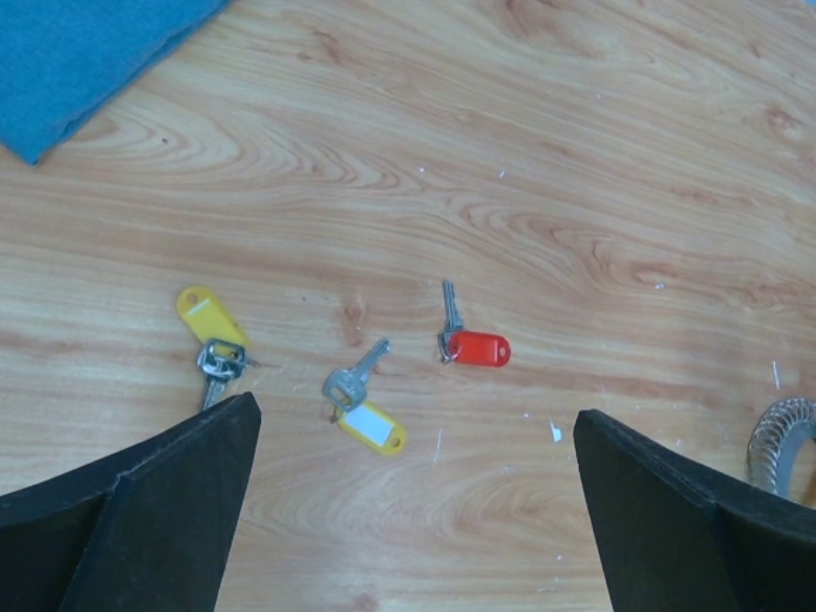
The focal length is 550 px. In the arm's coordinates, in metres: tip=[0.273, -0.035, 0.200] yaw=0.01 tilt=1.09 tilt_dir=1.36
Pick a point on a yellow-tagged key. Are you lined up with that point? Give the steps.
Yellow-tagged key: at (370, 424)
Where the gripper would land if it went straight down: (288, 424)
Gap right in the image ≈ 0.049 m
Gap up in the image ≈ 0.003 m
Image right, in the arm's axes = (cos(yaw), sin(yaw)) = (cos(0.01), sin(0.01)) = (1.000, 0.010)
Image up, in the arm's axes = (-sin(yaw), cos(yaw)) = (-0.010, 1.000)
Move = gap right × image right + gap up × image up = 0.049 × (1.000, 0.010) + 0.003 × (-0.010, 1.000) = (0.049, 0.003) m
Target = tip + move = (0.273, -0.035) + (0.049, 0.003) = (0.322, -0.032) m
Distance to move = √(0.049² + 0.003²) = 0.049 m
Lined up (within 0.02 m)? 0.049 ≥ 0.02, so no
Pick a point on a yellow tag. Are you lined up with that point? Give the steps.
Yellow tag: at (204, 314)
Where the gripper would land if it went straight down: (288, 424)
Gap right in the image ≈ -0.052 m
Gap up in the image ≈ 0.060 m
Image right, in the arm's axes = (cos(yaw), sin(yaw)) = (cos(0.01), sin(0.01)) = (1.000, 0.010)
Image up, in the arm's axes = (-sin(yaw), cos(yaw)) = (-0.010, 1.000)
Move = gap right × image right + gap up × image up = -0.052 × (1.000, 0.010) + 0.060 × (-0.010, 1.000) = (-0.053, 0.059) m
Target = tip + move = (0.273, -0.035) + (-0.053, 0.059) = (0.220, 0.024) m
Distance to move = √((-0.053)² + 0.059²) = 0.079 m
Lined up (within 0.02 m)? 0.079 ≥ 0.02, so no
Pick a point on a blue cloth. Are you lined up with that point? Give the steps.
Blue cloth: at (37, 62)
Where the gripper would land if it went straight down: (288, 424)
Gap right in the image ≈ -0.142 m
Gap up in the image ≈ 0.175 m
Image right, in the arm's axes = (cos(yaw), sin(yaw)) = (cos(0.01), sin(0.01)) = (1.000, 0.010)
Image up, in the arm's axes = (-sin(yaw), cos(yaw)) = (-0.010, 1.000)
Move = gap right × image right + gap up × image up = -0.142 × (1.000, 0.010) + 0.175 × (-0.010, 1.000) = (-0.144, 0.174) m
Target = tip + move = (0.273, -0.035) + (-0.144, 0.174) = (0.129, 0.139) m
Distance to move = √((-0.144)² + 0.174²) = 0.226 m
Lined up (within 0.02 m)? 0.226 ≥ 0.02, so no
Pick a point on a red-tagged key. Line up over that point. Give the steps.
Red-tagged key: at (468, 346)
Where the gripper would land if it went straight down: (288, 424)
Gap right in the image ≈ 0.115 m
Gap up in the image ≈ 0.056 m
Image right, in the arm's axes = (cos(yaw), sin(yaw)) = (cos(0.01), sin(0.01)) = (1.000, 0.010)
Image up, in the arm's axes = (-sin(yaw), cos(yaw)) = (-0.010, 1.000)
Move = gap right × image right + gap up × image up = 0.115 × (1.000, 0.010) + 0.056 × (-0.010, 1.000) = (0.114, 0.057) m
Target = tip + move = (0.273, -0.035) + (0.114, 0.057) = (0.387, 0.022) m
Distance to move = √(0.114² + 0.057²) = 0.127 m
Lined up before the move (within 0.02 m)? 0.127 ≥ 0.02, so no
